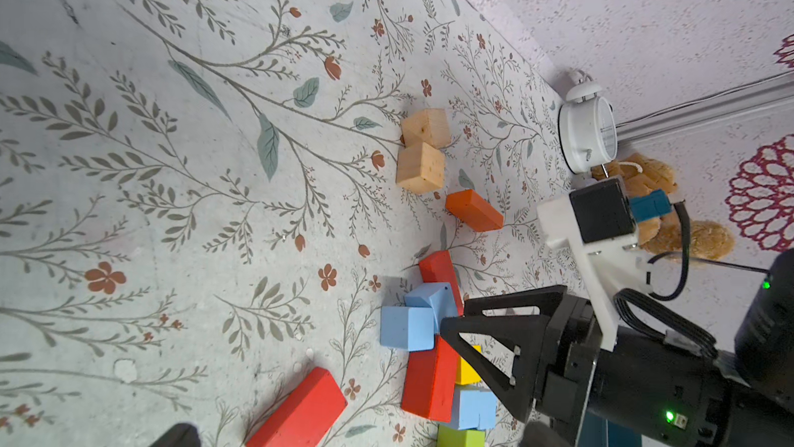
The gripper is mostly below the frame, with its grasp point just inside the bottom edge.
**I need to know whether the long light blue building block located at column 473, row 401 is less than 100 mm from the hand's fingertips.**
No.

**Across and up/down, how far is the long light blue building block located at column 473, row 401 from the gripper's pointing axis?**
Right by 92 mm; down by 154 mm.

